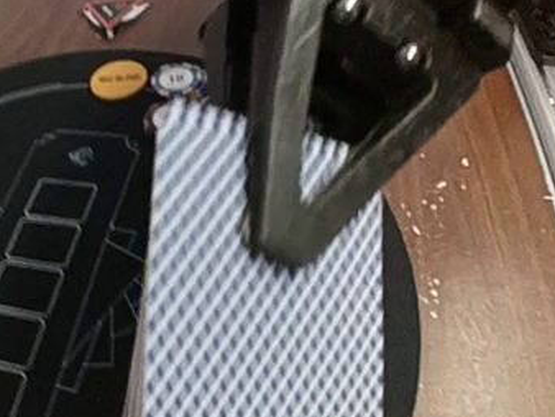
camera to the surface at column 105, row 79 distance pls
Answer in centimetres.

The camera is 43.7 centimetres from the surface at column 105, row 79.

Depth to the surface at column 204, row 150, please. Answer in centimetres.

Looks like 12.1 centimetres.

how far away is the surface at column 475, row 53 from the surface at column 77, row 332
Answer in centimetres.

I get 25.9 centimetres.

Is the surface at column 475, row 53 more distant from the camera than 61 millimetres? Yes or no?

Yes

